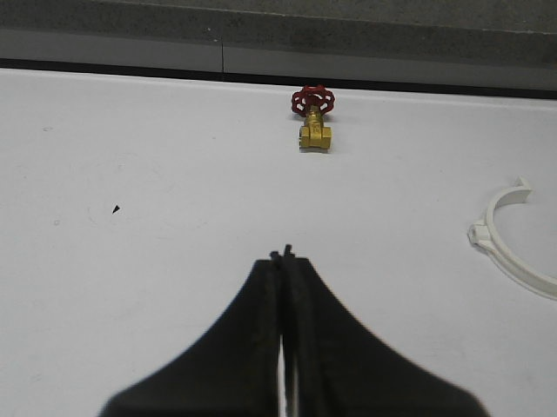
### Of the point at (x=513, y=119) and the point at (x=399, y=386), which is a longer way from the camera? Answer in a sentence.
The point at (x=513, y=119) is the farther one.

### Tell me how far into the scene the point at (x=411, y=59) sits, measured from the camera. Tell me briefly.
56 cm.

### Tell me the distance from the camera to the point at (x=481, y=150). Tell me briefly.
About 51 cm from the camera.

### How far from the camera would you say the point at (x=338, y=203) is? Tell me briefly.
Roughly 44 cm from the viewpoint.

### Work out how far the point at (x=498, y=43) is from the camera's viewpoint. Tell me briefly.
Estimated at 53 cm.

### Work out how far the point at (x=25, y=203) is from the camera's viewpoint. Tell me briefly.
Estimated at 41 cm.

